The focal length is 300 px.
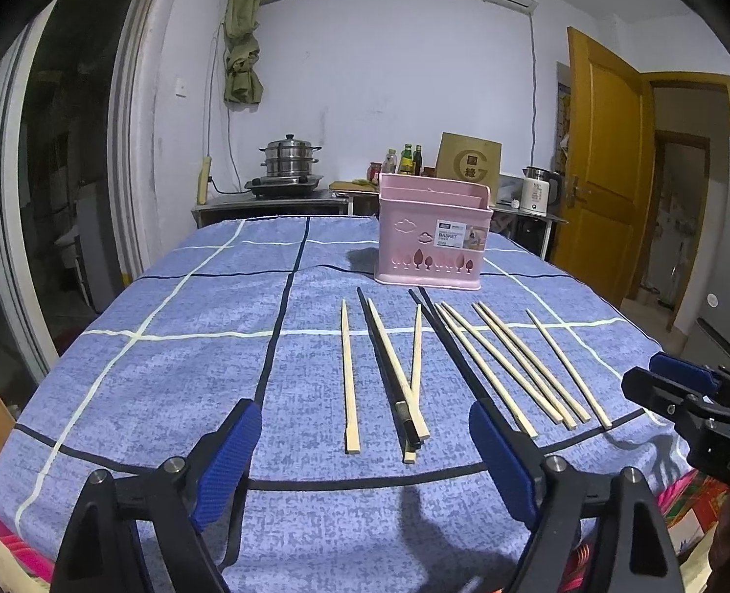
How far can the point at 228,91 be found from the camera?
1.28 meters

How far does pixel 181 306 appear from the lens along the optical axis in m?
0.31

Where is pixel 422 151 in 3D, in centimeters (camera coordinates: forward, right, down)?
(158.5, 32.9, -84.5)

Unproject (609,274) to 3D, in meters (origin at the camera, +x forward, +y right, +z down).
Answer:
(1.489, 1.602, -0.181)

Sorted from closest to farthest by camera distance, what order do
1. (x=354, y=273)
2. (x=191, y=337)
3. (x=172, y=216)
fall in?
1. (x=191, y=337)
2. (x=354, y=273)
3. (x=172, y=216)

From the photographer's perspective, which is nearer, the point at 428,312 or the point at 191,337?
the point at 191,337

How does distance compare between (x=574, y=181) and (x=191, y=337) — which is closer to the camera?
(x=191, y=337)

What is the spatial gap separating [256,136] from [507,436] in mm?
1894

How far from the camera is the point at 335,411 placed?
0.19 metres

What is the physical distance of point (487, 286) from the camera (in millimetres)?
401

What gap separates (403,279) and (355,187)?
1061mm

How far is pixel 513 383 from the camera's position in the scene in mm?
220

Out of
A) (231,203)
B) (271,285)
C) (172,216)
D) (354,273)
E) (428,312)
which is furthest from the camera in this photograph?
(231,203)

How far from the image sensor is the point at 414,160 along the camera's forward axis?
5.139 feet

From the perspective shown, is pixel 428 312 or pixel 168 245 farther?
pixel 168 245

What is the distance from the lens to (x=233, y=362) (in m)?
0.23

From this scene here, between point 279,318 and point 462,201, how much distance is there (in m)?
0.28

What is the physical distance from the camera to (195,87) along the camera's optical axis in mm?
985

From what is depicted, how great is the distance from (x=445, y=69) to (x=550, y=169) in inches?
36.15

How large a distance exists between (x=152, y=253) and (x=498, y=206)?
5.131 feet

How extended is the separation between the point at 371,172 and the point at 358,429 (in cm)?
165.4

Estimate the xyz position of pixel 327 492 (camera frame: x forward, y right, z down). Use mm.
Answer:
(134, -20, 103)

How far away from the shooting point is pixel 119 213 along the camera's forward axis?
2.975 feet
